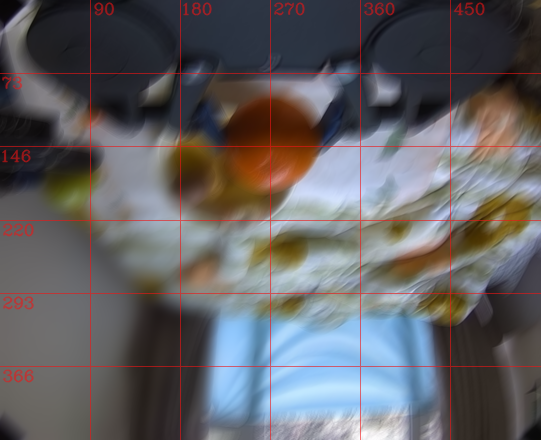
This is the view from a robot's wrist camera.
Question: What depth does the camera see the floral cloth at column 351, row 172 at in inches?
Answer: approx. 14.1 inches

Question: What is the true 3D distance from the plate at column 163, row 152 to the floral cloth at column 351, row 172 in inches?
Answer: approx. 10.6 inches

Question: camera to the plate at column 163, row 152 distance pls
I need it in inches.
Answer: approx. 12.7 inches

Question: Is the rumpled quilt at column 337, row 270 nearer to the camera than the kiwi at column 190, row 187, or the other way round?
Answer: the kiwi

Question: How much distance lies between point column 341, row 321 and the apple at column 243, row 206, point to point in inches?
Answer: approx. 43.9 inches

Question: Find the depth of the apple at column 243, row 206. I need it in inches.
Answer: approx. 13.0 inches

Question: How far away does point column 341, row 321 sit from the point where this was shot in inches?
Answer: approx. 46.2 inches

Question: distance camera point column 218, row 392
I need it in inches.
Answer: approx. 44.7 inches

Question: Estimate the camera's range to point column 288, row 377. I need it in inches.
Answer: approx. 46.3 inches

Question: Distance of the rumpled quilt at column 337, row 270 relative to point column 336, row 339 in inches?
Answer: approx. 29.4 inches

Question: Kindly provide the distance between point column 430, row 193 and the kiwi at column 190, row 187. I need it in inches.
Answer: approx. 25.0 inches

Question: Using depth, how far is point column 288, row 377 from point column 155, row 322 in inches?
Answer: approx. 32.9 inches

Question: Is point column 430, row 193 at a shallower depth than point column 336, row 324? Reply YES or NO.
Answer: YES

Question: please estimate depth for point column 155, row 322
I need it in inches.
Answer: approx. 49.8 inches

